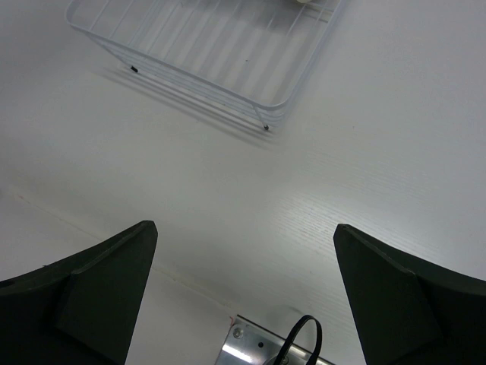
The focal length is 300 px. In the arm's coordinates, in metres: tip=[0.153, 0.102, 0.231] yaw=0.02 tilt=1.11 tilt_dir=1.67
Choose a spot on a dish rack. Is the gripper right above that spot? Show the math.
Dish rack: pixel (237, 57)
Spot straight below the gripper: (274, 249)
Offset right in the picture ≈ -0.046 m
Offset up in the picture ≈ 0.282 m
Picture right, in the arm's axes = (cos(yaw), sin(yaw)) = (cos(0.02), sin(0.02)) = (1.000, 0.020)
Picture up, in the arm's axes = (-sin(yaw), cos(yaw)) = (-0.020, 1.000)
Move = offset right * picture right + offset up * picture up = -0.046 * (1.000, 0.020) + 0.282 * (-0.020, 1.000) = (-0.052, 0.281) m
Goal = tip + move = (0.153, 0.102) + (-0.052, 0.281) = (0.101, 0.383) m
Length of the move = sqrt((-0.052)^2 + 0.281^2) = 0.286 m
Lined up (within 0.02 m)? 0.286 >= 0.02, so no
